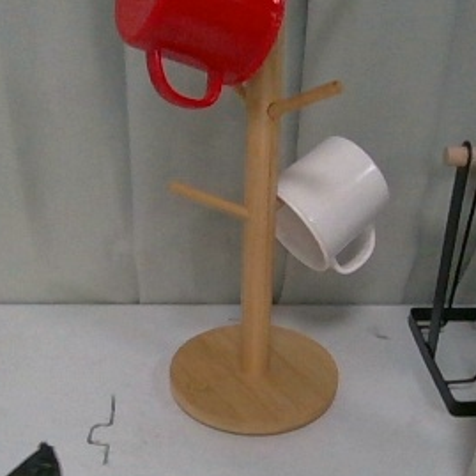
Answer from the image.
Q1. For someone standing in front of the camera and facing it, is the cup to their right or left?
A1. Left

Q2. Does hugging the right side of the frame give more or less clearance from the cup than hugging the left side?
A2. Less

